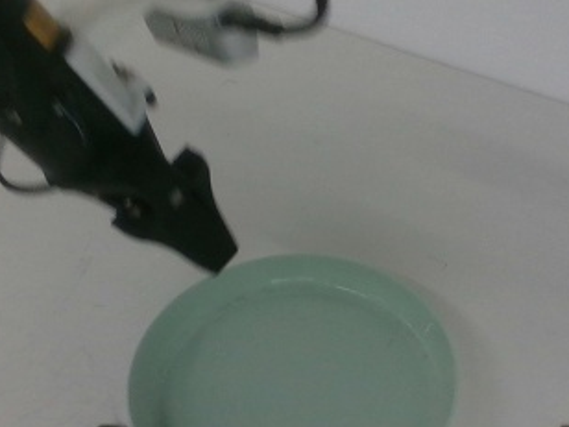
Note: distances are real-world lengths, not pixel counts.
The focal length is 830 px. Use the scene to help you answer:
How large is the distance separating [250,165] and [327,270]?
0.443 ft

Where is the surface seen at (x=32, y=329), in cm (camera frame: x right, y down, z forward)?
(-16.3, 7.5, 54.1)

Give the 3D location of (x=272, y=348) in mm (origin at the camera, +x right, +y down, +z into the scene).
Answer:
(-7, 83, 512)

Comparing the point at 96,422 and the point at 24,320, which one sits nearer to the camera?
the point at 96,422

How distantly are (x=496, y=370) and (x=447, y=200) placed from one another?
0.146 meters

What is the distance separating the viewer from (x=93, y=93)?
38.1 centimetres

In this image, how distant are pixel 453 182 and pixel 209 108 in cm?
21.2

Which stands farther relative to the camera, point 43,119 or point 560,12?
point 560,12

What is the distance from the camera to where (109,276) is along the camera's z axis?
1.862ft

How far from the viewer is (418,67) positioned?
2.365 ft

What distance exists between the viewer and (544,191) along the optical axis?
60.7 centimetres

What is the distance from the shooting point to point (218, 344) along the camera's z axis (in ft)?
1.694

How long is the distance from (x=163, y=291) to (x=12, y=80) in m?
0.224

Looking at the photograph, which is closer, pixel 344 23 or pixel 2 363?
pixel 2 363

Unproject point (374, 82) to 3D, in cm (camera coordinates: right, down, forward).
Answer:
(7.5, -11.0, 70.8)

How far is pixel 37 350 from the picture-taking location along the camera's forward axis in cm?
52.9

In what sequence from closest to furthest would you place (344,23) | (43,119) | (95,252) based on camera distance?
(43,119) → (95,252) → (344,23)

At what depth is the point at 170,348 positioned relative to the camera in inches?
20.11

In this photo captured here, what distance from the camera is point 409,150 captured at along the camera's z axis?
0.644 meters

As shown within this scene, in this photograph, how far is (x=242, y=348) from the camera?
514 millimetres

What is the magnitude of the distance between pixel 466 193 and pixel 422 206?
3.6 cm

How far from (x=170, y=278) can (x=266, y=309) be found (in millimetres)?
73

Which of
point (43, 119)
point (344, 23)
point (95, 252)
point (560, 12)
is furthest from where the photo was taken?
point (344, 23)
